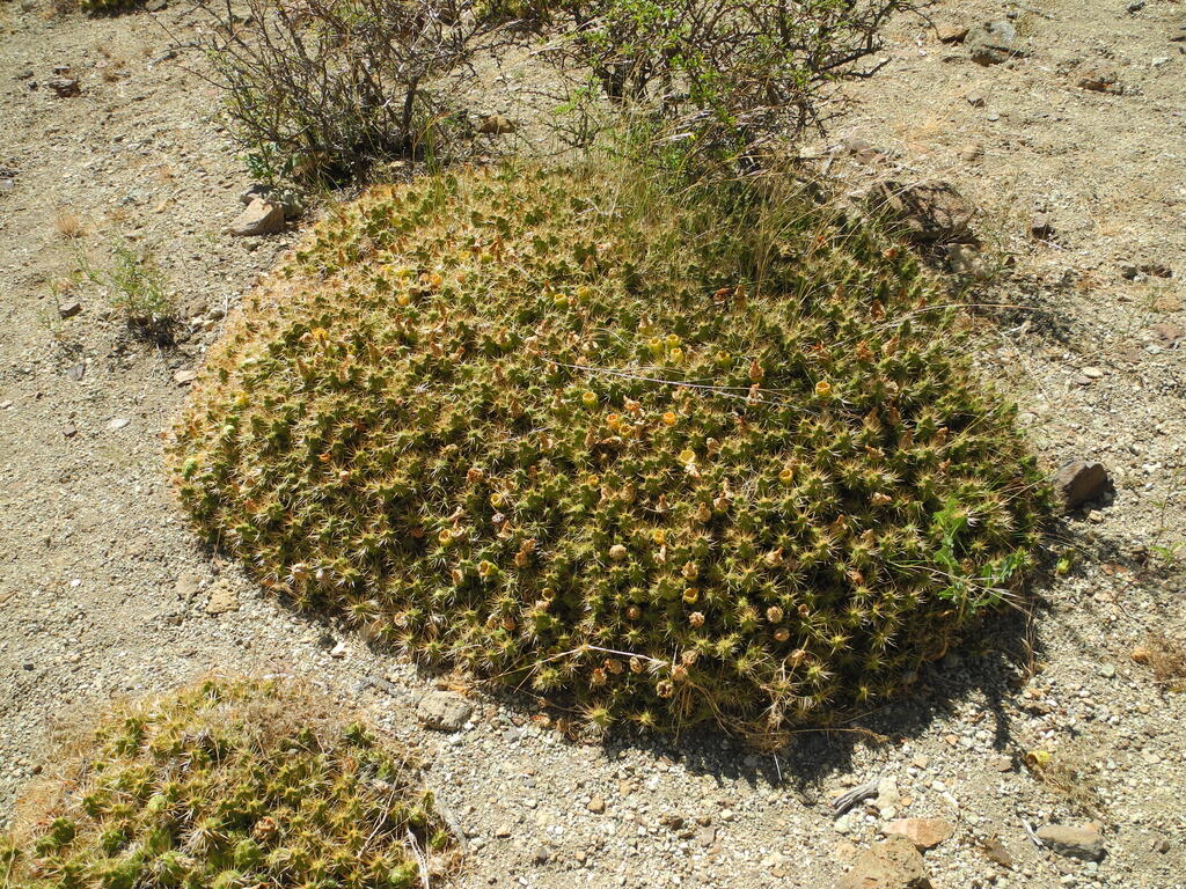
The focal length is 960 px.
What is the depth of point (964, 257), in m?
2.782
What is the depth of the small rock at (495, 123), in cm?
358.0
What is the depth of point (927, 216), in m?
2.926
